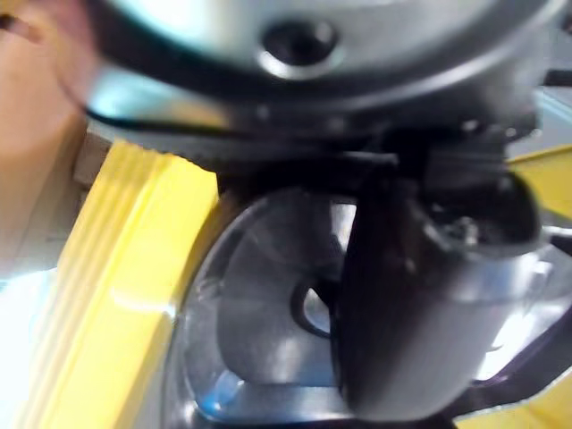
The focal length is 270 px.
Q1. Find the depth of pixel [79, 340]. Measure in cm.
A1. 26.1cm.

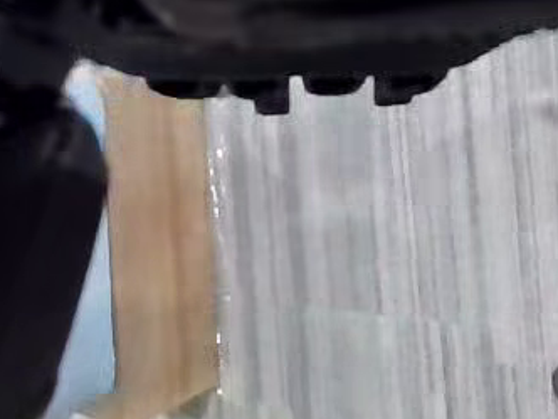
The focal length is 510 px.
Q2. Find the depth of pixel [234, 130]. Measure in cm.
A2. 82.4cm.

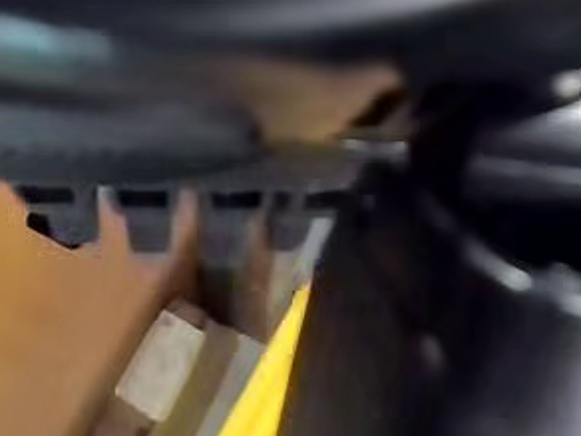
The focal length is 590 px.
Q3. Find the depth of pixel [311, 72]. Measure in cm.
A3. 4.9cm.

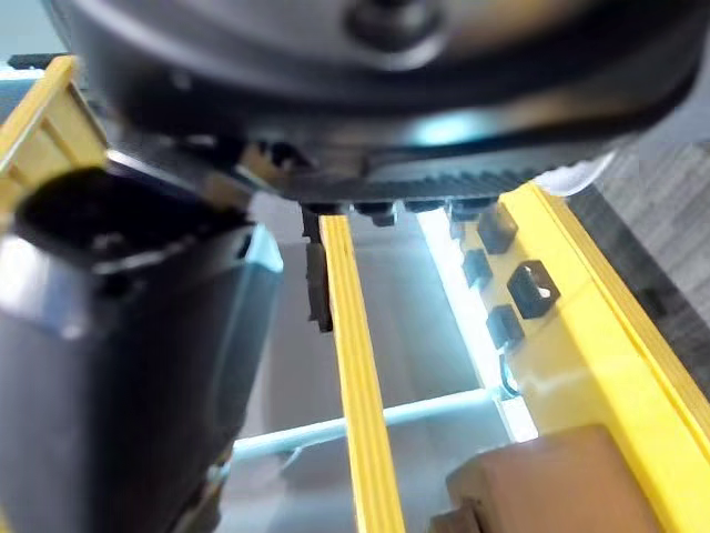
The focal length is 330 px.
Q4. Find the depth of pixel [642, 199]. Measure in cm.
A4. 75.3cm.

